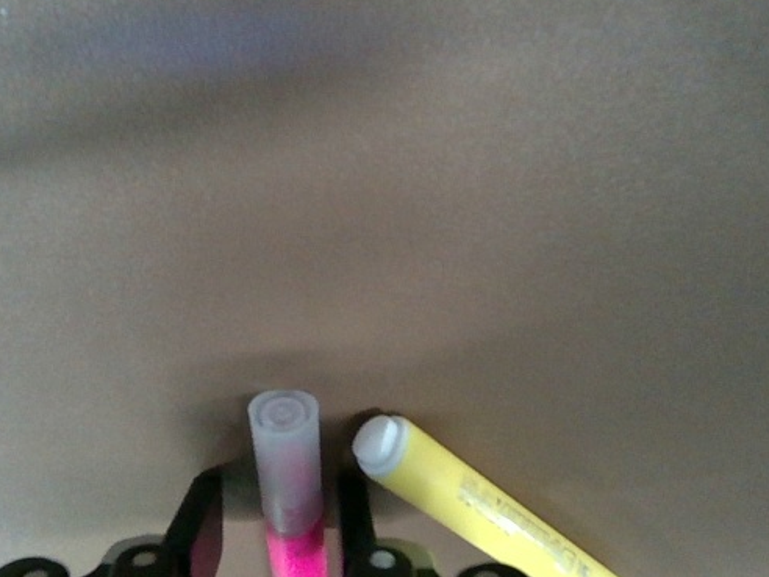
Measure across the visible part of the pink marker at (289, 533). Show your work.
Physical size ≈ 1.4 cm
Edge pixels: (268, 535), (323, 532)
Size in pixels = √((323 − 268)² + (535 − 532)²) = 55 px
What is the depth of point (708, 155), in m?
0.106
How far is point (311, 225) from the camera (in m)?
0.116
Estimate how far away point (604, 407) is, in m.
0.140
